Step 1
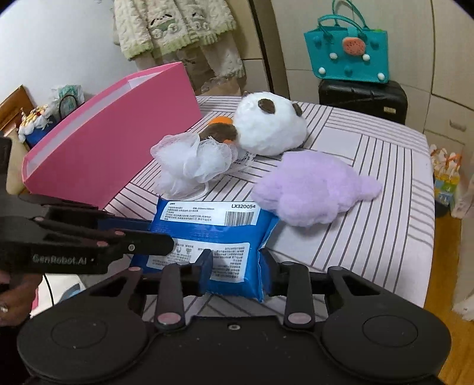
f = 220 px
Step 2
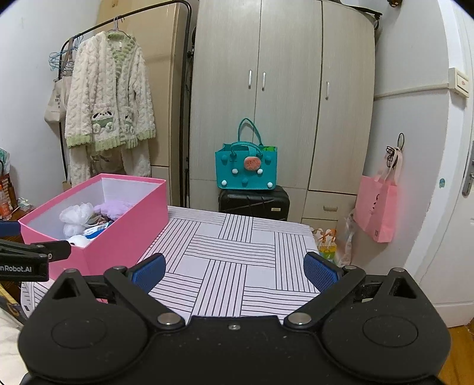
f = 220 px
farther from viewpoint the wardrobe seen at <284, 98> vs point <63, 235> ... the wardrobe seen at <284, 98>
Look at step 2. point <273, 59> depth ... 96.5 cm
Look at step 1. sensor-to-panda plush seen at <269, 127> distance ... 20.5 cm
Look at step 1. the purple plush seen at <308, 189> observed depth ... 15.5 cm
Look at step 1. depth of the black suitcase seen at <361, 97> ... 60.5 cm
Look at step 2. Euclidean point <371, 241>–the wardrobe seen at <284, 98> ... 87.8 cm
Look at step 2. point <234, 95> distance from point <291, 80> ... 32.1 cm
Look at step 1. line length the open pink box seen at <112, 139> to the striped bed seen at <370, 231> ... 30.3 cm
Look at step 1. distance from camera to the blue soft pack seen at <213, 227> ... 17.0 cm
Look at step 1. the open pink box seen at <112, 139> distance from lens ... 24.4 cm
